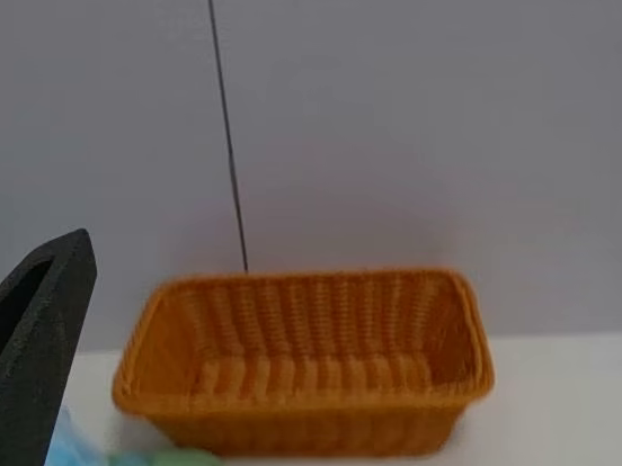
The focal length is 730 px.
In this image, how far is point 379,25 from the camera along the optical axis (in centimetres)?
59.2

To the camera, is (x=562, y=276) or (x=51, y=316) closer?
(x=51, y=316)

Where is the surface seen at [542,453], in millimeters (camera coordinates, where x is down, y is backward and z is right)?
(177, -576, 186)

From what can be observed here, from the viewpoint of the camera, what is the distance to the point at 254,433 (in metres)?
0.56

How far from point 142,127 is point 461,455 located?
38.5cm

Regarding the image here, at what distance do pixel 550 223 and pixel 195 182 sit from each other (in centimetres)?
32.6

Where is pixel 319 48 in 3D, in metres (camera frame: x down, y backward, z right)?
(-0.148, -0.604, 0.007)

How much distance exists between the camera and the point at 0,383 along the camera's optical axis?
0.08m

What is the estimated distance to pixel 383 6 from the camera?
0.58 metres

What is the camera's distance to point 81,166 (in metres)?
0.66

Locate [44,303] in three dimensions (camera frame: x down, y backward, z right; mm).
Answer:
(9, -97, -35)

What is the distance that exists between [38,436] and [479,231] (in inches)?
24.32

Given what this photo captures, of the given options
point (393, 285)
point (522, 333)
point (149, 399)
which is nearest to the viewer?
point (149, 399)

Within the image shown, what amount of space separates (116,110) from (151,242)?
0.13 metres

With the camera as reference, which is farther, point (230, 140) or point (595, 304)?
point (595, 304)

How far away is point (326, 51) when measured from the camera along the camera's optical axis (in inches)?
23.76

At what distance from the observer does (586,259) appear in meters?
0.69

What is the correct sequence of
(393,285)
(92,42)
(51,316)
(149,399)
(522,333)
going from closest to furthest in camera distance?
(51,316) < (149,399) < (92,42) < (393,285) < (522,333)

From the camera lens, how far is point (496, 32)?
0.59 meters

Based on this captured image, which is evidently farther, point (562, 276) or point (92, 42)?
point (562, 276)

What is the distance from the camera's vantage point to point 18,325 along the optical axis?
92 mm

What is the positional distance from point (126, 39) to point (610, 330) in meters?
0.53

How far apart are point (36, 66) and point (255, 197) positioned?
21.3cm
